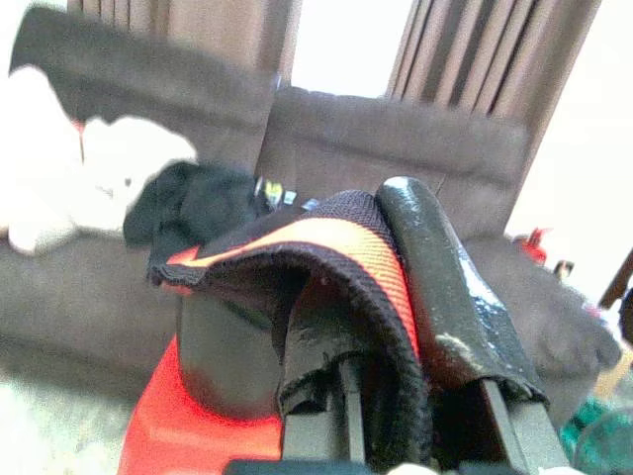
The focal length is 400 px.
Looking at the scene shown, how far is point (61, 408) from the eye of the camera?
1.05 m

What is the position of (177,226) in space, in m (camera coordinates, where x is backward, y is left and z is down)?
(-0.480, 0.167, -0.013)

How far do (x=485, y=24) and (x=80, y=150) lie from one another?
4.290 feet

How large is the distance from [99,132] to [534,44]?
1.37m

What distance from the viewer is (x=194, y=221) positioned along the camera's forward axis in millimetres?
473

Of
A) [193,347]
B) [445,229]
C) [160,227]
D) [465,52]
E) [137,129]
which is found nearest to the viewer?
[445,229]

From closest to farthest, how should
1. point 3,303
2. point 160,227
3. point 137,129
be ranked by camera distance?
point 160,227
point 3,303
point 137,129

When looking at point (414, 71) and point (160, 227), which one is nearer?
point (160, 227)

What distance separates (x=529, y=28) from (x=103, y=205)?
4.565 ft

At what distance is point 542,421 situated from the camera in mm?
71

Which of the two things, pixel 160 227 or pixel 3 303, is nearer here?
pixel 160 227

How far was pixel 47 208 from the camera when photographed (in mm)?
898

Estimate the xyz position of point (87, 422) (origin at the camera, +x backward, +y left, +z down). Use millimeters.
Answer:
(-1029, 593, 480)

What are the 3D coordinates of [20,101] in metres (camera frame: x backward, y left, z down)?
(-0.936, 0.701, -0.321)

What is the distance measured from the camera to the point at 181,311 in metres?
0.59

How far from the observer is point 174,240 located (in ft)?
1.55

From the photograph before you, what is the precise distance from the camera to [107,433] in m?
1.01

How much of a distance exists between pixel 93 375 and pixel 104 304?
0.830 feet

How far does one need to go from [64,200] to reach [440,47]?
1.24 meters

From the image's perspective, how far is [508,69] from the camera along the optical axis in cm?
135.5

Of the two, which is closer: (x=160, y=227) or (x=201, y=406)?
(x=160, y=227)

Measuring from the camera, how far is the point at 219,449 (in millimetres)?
591

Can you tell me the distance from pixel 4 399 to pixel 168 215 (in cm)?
94.4
